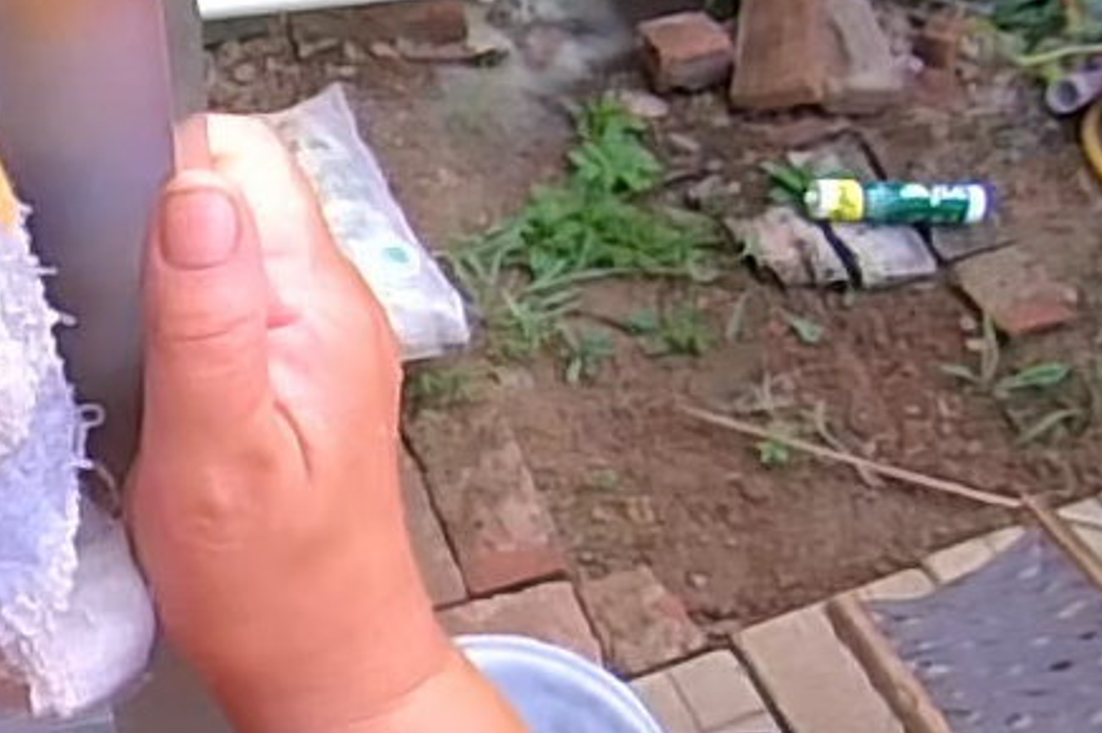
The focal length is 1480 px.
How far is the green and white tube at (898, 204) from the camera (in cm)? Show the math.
Opposite edges: (804, 199), (992, 207)
Actual size ~ 23.0 cm
Size in the image = sqrt((992 - 804)**2 + (207 - 199)**2) = 188 px
Depth = focal length * actual size / size in the image = 1480 * 23.0 / 188 = 181.1 cm
